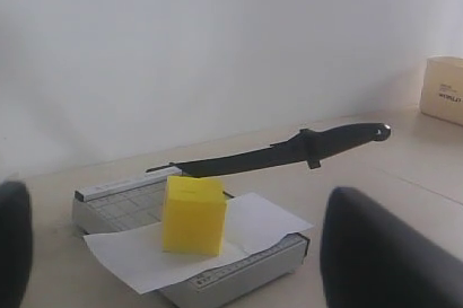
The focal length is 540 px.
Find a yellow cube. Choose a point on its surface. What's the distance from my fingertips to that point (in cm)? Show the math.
Where the fingertips would meet: at (179, 224), depth ≈ 12.1 cm
Yellow cube: at (194, 201), depth ≈ 56.4 cm
Ahead = object depth − fingertip depth = 56.4 − 12.1 = 44.3 cm
Right of the fingertips ≈ 1.5 cm
Down from the fingertips ≈ 7.9 cm
Straight-line distance = √(ahead² + right² + down²) = √(44.3² + 1.5² + 7.9²) = 45.0 cm
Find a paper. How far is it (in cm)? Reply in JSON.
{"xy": [258, 223], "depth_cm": 65.8}
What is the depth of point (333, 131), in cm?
60.3
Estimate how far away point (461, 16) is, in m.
1.491
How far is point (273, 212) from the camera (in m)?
0.681
